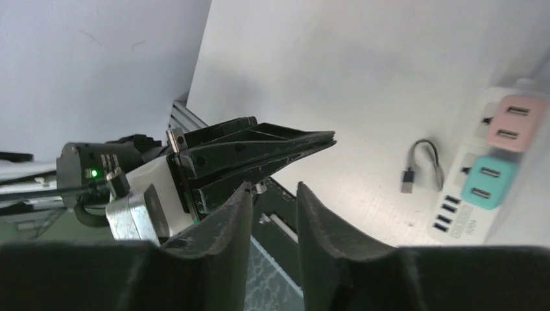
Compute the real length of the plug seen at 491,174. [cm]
4.0cm
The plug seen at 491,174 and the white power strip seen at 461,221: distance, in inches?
2.9in
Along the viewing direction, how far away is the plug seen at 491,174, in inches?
8.5in
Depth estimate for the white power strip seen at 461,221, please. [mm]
268mm
